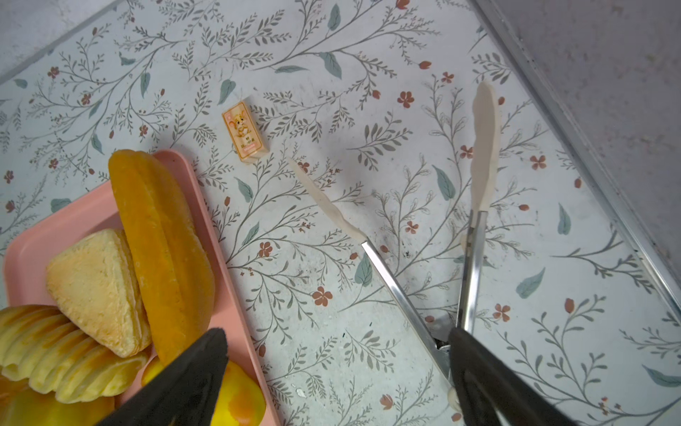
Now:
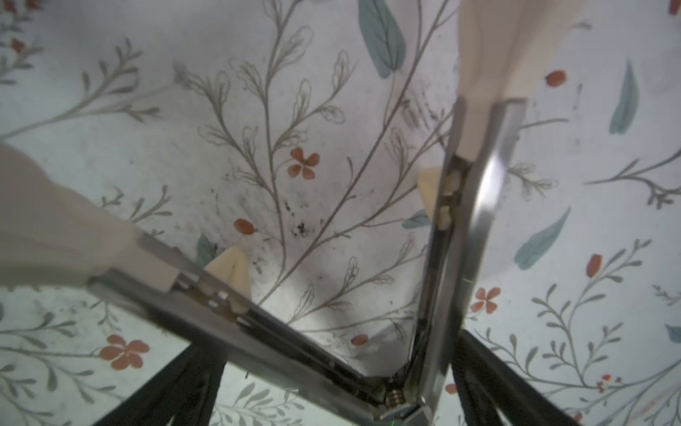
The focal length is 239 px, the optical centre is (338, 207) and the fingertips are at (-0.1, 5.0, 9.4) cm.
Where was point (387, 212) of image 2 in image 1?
[446, 253]
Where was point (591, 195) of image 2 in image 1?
[556, 262]
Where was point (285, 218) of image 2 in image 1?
[401, 248]
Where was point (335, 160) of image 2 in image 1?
[425, 228]
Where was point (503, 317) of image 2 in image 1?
[514, 326]
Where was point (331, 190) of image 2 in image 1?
[422, 239]
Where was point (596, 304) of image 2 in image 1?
[579, 333]
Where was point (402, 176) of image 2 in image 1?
[453, 238]
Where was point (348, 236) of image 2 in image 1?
[428, 261]
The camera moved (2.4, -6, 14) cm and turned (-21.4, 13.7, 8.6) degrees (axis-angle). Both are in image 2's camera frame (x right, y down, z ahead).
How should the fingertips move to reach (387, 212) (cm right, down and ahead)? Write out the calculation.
Match in image 1: (446, 253)
Lens distortion: small, but non-square pixels can throw off triangulation
Depth ≈ 9.8 cm
Right of the camera = (x - centre x) · depth / focal length = (387 - 338) · 9.8 / 239 = 2.0 cm
Down from the camera = (y - centre y) · depth / focal length = (212 - 207) · 9.8 / 239 = 0.2 cm
From the fingertips = (right, down, depth) - fingertips = (2.0, 0.2, 9.8) - (-0.1, 5.0, 9.4) = (2.1, -4.8, 0.4) cm
Would closing now pinch that exact spot? no
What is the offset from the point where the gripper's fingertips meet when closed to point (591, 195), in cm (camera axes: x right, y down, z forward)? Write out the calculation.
Match in image 1: (556, 262)
Lens distortion: small
Corrected for the turn = (556, 262) rotated by (21.4, -13.7, -8.6) degrees = (468, 145)
Disparity in x = 468 - 591 = -123 px
Pixels from centre = 468 - 338 = 130 px
Depth = (focal length · move right - pixels from centre · move ahead) / disparity = (239 · 2.4 - 130 · 14) / (-123) = (573.6 - 1820) / (-123) = -1246.4 / (-123) = 10.1 cm
Right of the camera = (x - centre x) · depth / focal length = (591 - 338) · 10.1 / 239 = 10.7 cm
Down from the camera = (y - centre y) · depth / focal length = (195 - 207) · 10.1 / 239 = -0.5 cm
From the fingertips = (right, down, depth) - fingertips = (10.7, -0.5, 10.1) - (-0.1, 5.0, 9.4) = (10.8, -5.5, 0.7) cm
Would closing now pinch that exact spot? no
